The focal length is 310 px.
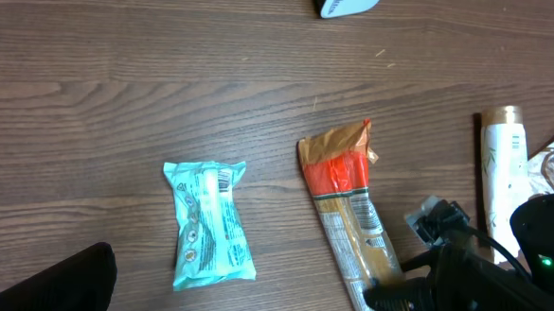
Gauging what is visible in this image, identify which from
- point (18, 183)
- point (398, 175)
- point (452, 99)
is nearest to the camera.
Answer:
point (18, 183)

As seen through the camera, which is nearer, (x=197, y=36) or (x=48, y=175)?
(x=48, y=175)

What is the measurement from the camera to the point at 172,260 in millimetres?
323

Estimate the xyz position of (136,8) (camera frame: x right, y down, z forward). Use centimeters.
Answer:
(-16.1, -16.8, 34.5)

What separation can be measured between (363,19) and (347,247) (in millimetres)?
307

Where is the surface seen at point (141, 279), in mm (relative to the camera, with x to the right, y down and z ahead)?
(-139, 128, 313)

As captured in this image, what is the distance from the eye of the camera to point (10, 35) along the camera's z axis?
0.307 meters

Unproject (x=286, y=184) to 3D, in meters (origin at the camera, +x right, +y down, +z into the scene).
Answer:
(0.011, 0.035, 0.368)

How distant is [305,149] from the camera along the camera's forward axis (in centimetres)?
35.7

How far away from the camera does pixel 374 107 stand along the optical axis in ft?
1.361

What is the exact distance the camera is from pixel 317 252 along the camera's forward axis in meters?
0.368

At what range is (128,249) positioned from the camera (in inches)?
12.32

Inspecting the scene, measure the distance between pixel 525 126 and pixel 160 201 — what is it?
54.9 cm

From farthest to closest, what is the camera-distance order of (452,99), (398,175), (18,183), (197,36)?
(452,99), (398,175), (197,36), (18,183)

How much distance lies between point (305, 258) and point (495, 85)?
0.403 metres

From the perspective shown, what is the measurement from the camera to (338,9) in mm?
398

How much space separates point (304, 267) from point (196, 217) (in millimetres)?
142

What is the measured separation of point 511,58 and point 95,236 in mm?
643

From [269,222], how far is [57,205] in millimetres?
219

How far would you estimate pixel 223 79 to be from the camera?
0.363 m

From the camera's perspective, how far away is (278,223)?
36.0 cm

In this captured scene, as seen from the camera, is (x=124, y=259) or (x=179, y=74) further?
(x=179, y=74)

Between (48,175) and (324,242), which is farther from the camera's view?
(324,242)
